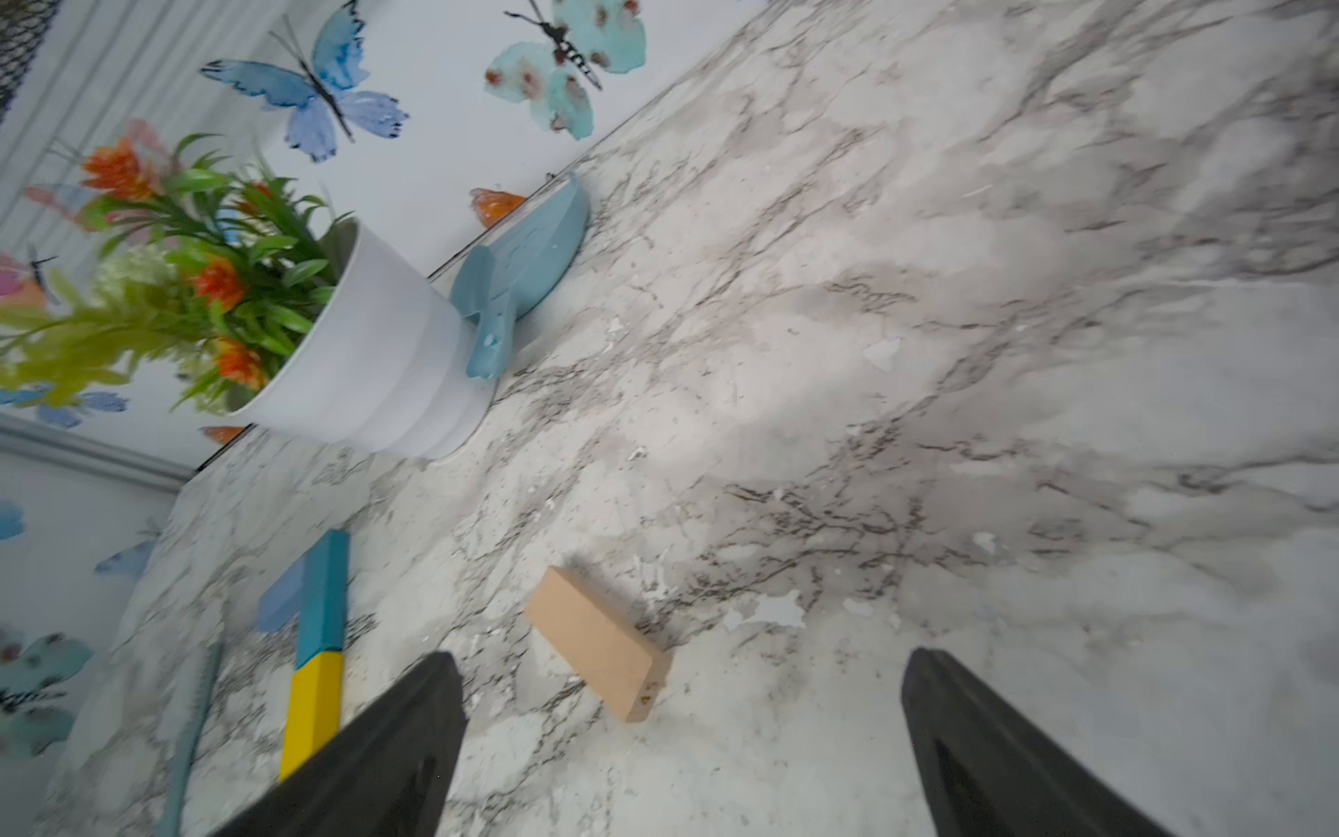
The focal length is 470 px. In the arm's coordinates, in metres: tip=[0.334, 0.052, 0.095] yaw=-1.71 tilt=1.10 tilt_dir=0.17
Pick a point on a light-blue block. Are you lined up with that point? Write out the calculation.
Light-blue block: pixel (323, 614)
Going straight down, the gripper lands at: (808, 701)
Error right in the picture ≈ -0.322 m
Error up in the picture ≈ 0.049 m
Picture right, in the arm's axes = (cos(yaw), sin(yaw)) = (cos(-1.71), sin(-1.71)) = (-0.139, -0.990)
Picture up, in the arm's axes = (-sin(yaw), cos(yaw)) = (0.990, -0.139)
Move = error right × picture right + error up × picture up = -0.322 × (-0.139, -0.990) + 0.049 × (0.990, -0.139) = (0.093, 0.312) m
New position = tip + move = (0.334, 0.052) + (0.093, 0.312) = (0.427, 0.364) m
Distance to move = √(0.093² + 0.312²) = 0.326 m
Lined up (within 0.02 m)? 0.326 ≥ 0.02, so no
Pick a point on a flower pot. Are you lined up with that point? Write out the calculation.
Flower pot: pixel (374, 388)
Going straight down, the gripper lands at: (808, 701)
Error right in the picture ≈ -0.207 m
Error up in the picture ≈ 0.144 m
Picture right, in the arm's axes = (cos(yaw), sin(yaw)) = (cos(-1.71), sin(-1.71)) = (-0.139, -0.990)
Picture up, in the arm's axes = (-sin(yaw), cos(yaw)) = (0.990, -0.139)
Move = error right × picture right + error up × picture up = -0.207 × (-0.139, -0.990) + 0.144 × (0.990, -0.139) = (0.171, 0.185) m
New position = tip + move = (0.334, 0.052) + (0.171, 0.185) = (0.505, 0.237) m
Distance to move = √(0.171² + 0.185²) = 0.252 m
Lined up (within 0.02 m)? 0.252 ≥ 0.02, so no
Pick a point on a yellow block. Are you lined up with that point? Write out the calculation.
Yellow block: pixel (314, 702)
Going straight down, the gripper lands at: (808, 701)
Error right in the picture ≈ -0.300 m
Error up in the picture ≈ 0.000 m
Picture right, in the arm's axes = (cos(yaw), sin(yaw)) = (cos(-1.71), sin(-1.71)) = (-0.139, -0.990)
Picture up, in the arm's axes = (-sin(yaw), cos(yaw)) = (0.990, -0.139)
Move = error right × picture right + error up × picture up = -0.300 × (-0.139, -0.990) + 0.000 × (0.990, -0.139) = (0.042, 0.297) m
New position = tip + move = (0.334, 0.052) + (0.042, 0.297) = (0.376, 0.349) m
Distance to move = √(0.042² + 0.297²) = 0.300 m
Lined up (within 0.02 m)? 0.300 ≥ 0.02, so no
